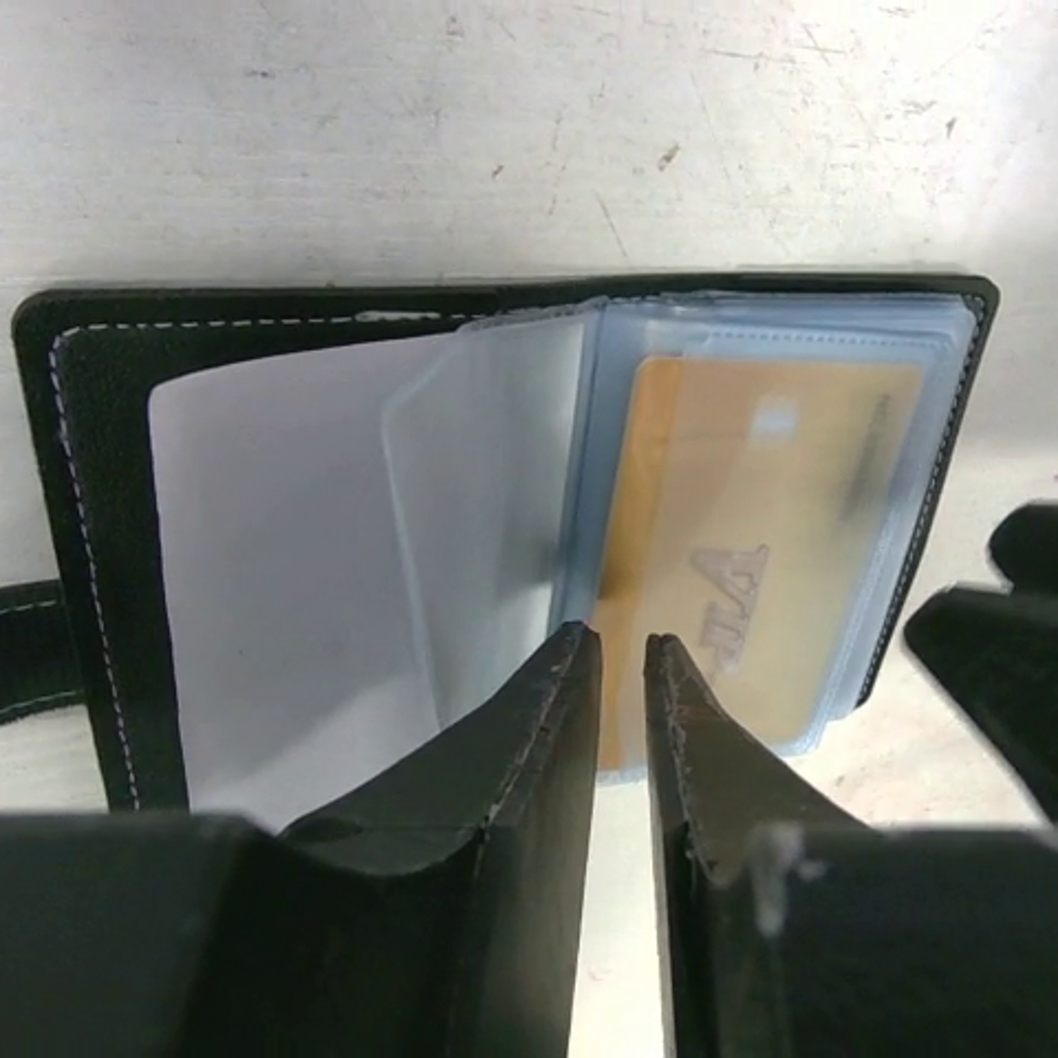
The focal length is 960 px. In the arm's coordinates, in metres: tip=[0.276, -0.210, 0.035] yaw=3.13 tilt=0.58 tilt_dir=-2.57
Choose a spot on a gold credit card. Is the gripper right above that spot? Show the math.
Gold credit card: at (759, 530)
Going straight down, the gripper lands at: (568, 586)
Gap right in the image ≈ 0.035 m
Gap up in the image ≈ 0.004 m
Image right, in the arm's axes = (cos(yaw), sin(yaw)) = (cos(3.13), sin(3.13)) = (-1.000, 0.012)
Image up, in the arm's axes = (-sin(yaw), cos(yaw)) = (-0.012, -1.000)
Move = gap right × image right + gap up × image up = 0.035 × (-1.000, 0.012) + 0.004 × (-0.012, -1.000) = (-0.035, -0.004) m
New position = tip + move = (0.276, -0.210) + (-0.035, -0.004) = (0.241, -0.214) m
Length of the move = √((-0.035)² + (-0.004)²) = 0.035 m
Lined up (within 0.02 m)? 0.035 ≥ 0.02, so no
